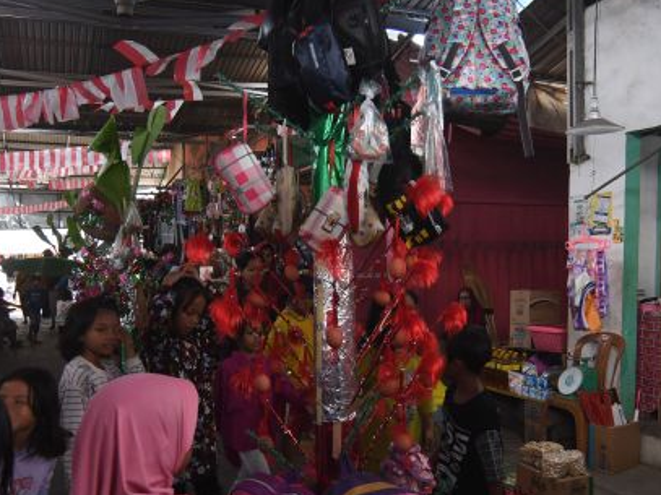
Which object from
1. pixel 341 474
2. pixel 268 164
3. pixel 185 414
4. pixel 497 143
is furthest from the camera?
pixel 497 143

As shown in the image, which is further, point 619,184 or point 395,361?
point 619,184

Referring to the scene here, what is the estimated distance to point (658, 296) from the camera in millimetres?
6438

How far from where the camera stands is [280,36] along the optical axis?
237 cm

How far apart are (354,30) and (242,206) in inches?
30.2

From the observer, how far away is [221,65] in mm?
8871

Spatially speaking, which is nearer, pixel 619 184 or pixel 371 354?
pixel 371 354

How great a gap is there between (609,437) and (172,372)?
12.3ft

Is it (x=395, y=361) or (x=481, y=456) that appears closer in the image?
(x=395, y=361)

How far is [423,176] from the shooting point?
240 cm

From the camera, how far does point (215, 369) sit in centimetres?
394

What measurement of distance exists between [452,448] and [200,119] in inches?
390

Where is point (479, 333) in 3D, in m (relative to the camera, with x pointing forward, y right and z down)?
(3.10, 0.66, 0.39)

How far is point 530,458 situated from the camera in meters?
4.97

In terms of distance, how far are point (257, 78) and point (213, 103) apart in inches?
68.6

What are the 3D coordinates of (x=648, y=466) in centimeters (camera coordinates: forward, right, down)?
(579, 267, 184)

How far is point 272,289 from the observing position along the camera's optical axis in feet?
9.42

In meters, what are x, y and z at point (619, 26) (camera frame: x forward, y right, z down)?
(6.13, 2.47, -1.88)

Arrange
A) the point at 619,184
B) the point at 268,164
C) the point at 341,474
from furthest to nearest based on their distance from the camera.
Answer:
the point at 619,184 → the point at 268,164 → the point at 341,474

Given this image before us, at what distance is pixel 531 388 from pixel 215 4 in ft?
15.0

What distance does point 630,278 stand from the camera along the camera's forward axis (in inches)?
236

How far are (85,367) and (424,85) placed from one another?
6.72ft

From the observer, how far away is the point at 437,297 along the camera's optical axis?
819 cm
